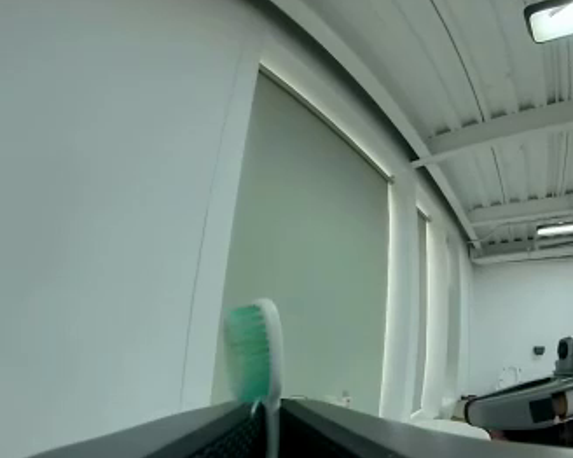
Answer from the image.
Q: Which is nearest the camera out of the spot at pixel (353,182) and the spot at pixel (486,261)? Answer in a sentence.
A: Measured from the camera, the closer of the spot at pixel (353,182) and the spot at pixel (486,261) is the spot at pixel (353,182).
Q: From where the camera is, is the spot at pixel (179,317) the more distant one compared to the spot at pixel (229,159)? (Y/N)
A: N
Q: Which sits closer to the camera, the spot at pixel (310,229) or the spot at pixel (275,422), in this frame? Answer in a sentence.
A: Of the spot at pixel (275,422) and the spot at pixel (310,229), the one nearer the lens is the spot at pixel (275,422).
